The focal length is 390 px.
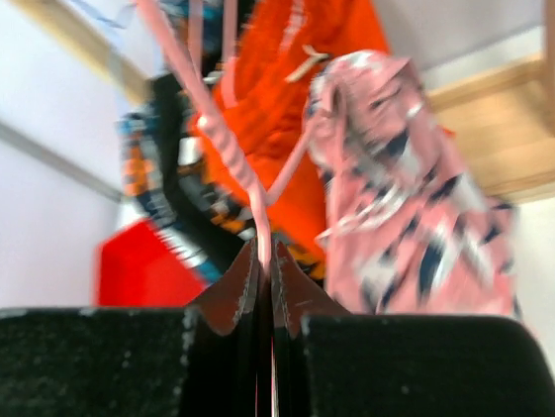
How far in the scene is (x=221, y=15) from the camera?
0.469m

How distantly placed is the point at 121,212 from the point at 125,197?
2.02 inches

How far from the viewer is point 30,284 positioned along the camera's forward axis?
0.863 m

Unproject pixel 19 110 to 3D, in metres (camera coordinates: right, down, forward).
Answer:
(-0.600, -0.228, 0.885)

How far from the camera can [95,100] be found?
866 millimetres

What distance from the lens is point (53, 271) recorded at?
92.0 cm

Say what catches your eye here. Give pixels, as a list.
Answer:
- shorts (411, 194)

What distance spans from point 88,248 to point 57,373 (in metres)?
1.099

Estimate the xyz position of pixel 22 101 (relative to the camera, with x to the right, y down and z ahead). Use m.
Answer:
(-0.577, -0.242, 0.862)

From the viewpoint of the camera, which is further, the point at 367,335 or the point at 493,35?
the point at 493,35

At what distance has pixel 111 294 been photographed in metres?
0.923

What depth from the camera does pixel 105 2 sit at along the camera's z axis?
25.50 inches

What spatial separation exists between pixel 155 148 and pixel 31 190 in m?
0.659

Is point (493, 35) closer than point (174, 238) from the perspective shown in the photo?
No

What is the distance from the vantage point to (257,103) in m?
0.398

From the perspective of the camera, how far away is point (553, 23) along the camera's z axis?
45.5 centimetres

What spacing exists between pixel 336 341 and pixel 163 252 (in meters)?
1.008

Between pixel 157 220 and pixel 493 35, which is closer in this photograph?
pixel 157 220
